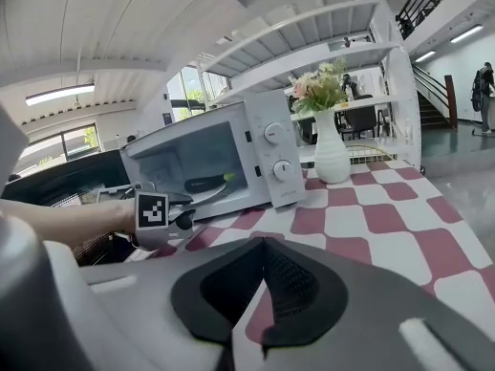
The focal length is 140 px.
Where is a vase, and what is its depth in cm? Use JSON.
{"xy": [332, 162], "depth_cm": 35.8}
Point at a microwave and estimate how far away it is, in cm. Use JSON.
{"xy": [243, 143], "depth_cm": 30.4}
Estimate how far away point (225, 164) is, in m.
0.365
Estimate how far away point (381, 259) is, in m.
0.138
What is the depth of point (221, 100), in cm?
149.4
